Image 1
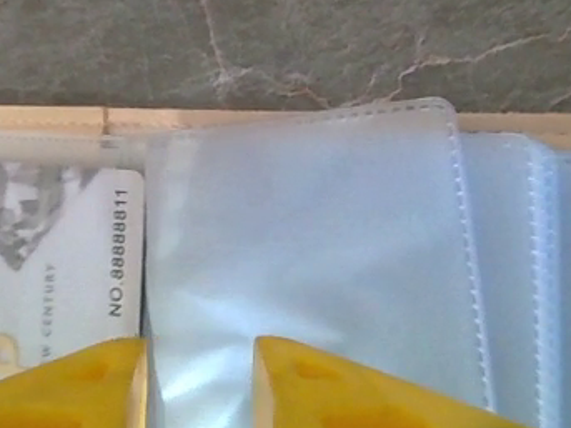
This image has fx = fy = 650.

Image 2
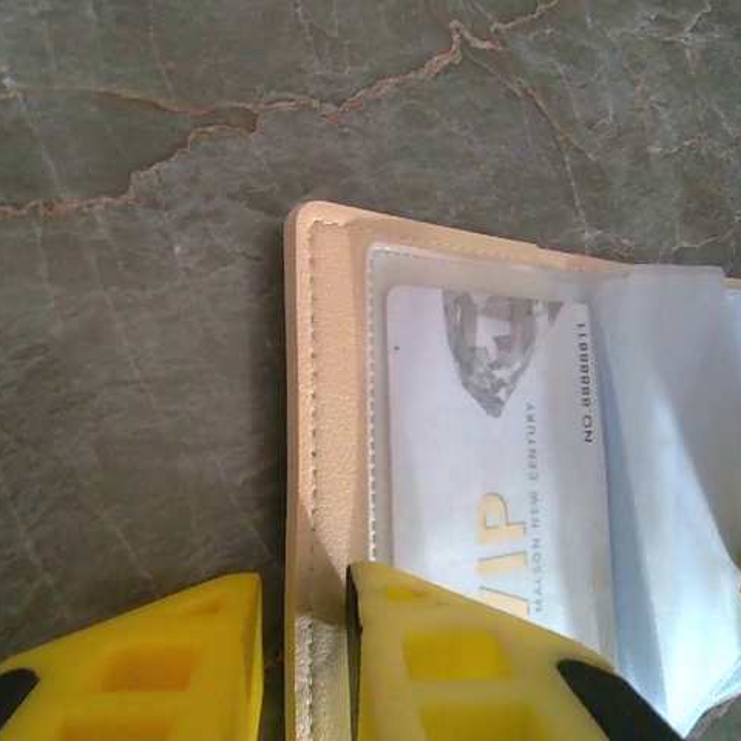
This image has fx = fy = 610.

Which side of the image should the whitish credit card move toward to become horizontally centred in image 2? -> left
